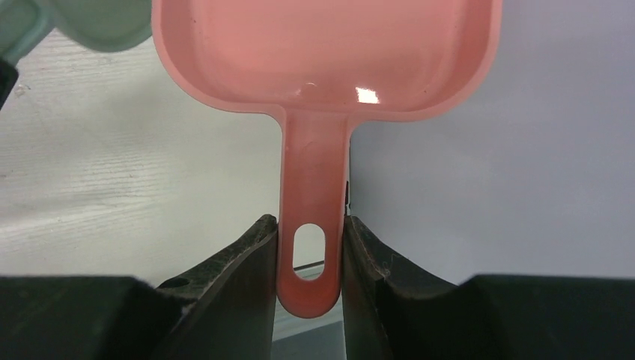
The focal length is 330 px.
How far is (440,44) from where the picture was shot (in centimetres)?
14.9

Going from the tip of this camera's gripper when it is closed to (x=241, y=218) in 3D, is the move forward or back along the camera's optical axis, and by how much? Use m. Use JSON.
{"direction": "forward", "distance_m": 0.185}

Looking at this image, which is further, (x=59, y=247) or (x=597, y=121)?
(x=597, y=121)

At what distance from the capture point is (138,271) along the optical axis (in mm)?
315

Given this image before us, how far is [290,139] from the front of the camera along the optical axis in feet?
0.43

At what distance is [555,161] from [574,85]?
0.10 metres

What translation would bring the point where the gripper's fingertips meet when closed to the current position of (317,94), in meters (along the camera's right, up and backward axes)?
(0.004, 0.058, -0.005)

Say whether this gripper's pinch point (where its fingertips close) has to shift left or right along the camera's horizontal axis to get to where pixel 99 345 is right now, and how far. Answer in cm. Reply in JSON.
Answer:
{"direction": "left", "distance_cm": 1.7}

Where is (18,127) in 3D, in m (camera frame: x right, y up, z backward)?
(-0.232, 0.041, -0.251)

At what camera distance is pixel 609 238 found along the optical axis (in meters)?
0.47

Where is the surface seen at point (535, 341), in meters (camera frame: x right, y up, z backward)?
(0.020, -0.015, -0.030)

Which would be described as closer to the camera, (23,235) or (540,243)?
(23,235)

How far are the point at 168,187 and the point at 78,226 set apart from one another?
0.08 m

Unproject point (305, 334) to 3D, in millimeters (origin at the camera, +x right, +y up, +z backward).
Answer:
(-12, -192, -403)

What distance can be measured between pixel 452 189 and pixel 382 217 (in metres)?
0.10

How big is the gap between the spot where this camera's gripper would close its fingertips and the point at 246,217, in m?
0.20

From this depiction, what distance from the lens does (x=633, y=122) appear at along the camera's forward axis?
45.8 cm

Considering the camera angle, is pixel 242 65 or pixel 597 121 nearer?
pixel 242 65

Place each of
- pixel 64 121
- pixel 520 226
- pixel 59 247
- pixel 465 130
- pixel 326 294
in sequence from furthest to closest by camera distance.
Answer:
1. pixel 520 226
2. pixel 465 130
3. pixel 59 247
4. pixel 64 121
5. pixel 326 294

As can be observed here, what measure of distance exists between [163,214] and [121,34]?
157 millimetres

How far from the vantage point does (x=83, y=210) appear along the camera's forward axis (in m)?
0.28

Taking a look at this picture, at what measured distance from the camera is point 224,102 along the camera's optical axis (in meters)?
0.13

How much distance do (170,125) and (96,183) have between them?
0.265 feet

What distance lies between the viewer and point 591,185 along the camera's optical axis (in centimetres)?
45.8

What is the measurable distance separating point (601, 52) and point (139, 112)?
561 mm

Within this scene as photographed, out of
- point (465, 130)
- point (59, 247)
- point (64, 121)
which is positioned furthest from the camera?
point (465, 130)

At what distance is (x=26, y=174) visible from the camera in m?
0.26
